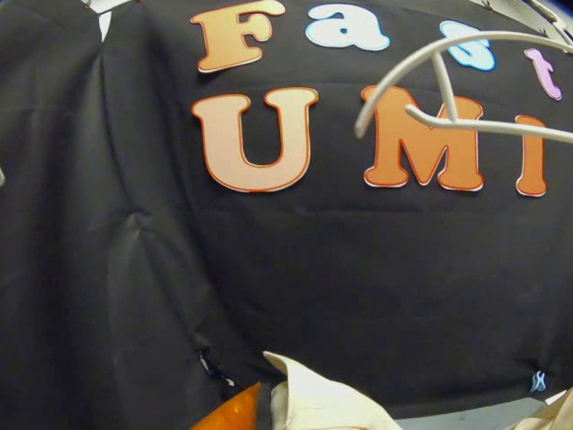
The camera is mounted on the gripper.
I need to know if pixel (394, 407) is closer than 20 inches to the camera. Return a boolean.

False

What's the range from the camera to pixel (493, 192)? A rough figure will do. Reply in plain English.

Roughly 27 inches from the viewpoint.

How far back from the lens is the cream cotton shirt near (318, 408)? A rough figure will do. Reply in plain English.

3 inches.

Pixel (404, 385) or pixel (179, 404), farther from camera? Reply in plain English.

Pixel (404, 385) is farther.

So is pixel (316, 342) further from the camera than 20 inches, would you say? Return a boolean.

True

what is distance between the cream cotton shirt near (318, 408) and pixel (316, 342)
A rough figure will do. Reply in plain English.

34 inches

Along the viewing direction, how far away is pixel (208, 99)? A rough figure will do. Reply in plain English.

It's 29 inches away.

Now find how far pixel (208, 99) is from pixel (493, 192). A rough figure will do. Reply in plain English.

Roughly 35 inches.

